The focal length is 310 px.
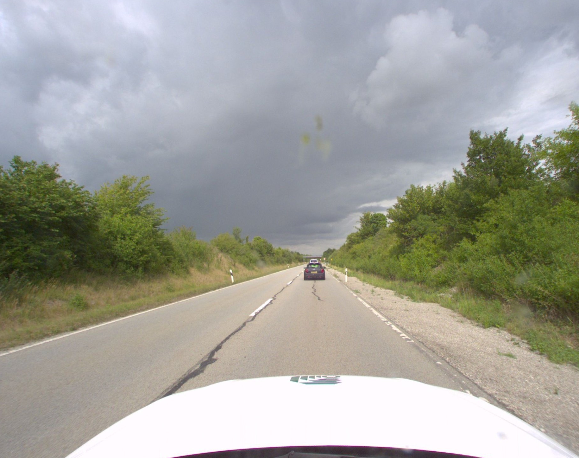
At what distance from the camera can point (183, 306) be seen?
36.7 feet

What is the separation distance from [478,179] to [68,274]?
19392mm

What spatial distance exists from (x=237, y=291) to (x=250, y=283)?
662 cm

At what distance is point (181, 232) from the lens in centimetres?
3446

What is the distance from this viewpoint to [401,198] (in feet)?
76.2

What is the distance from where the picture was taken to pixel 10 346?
248 inches

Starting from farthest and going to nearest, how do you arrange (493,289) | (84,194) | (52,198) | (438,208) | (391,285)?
(438,208)
(391,285)
(84,194)
(52,198)
(493,289)

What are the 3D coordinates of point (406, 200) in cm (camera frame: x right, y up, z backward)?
(908, 210, -2336)

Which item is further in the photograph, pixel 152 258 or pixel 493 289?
pixel 152 258

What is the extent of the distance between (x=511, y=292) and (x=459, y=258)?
17.3 ft

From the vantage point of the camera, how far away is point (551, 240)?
7.97 meters

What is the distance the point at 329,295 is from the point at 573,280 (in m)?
8.63

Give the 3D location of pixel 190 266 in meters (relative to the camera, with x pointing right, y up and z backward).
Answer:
(-7.97, -3.09, -25.37)

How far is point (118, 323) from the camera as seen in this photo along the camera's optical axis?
824 cm

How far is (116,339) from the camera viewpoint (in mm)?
6391

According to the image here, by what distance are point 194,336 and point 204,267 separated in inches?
937

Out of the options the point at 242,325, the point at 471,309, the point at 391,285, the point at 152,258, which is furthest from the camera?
the point at 152,258

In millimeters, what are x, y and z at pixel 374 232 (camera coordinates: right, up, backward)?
(13786, -728, -49007)

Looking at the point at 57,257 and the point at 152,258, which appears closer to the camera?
the point at 57,257

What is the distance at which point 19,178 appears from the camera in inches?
542

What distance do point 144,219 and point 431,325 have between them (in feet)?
60.9

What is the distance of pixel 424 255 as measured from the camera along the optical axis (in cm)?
1750

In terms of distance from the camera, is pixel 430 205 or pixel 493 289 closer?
pixel 493 289
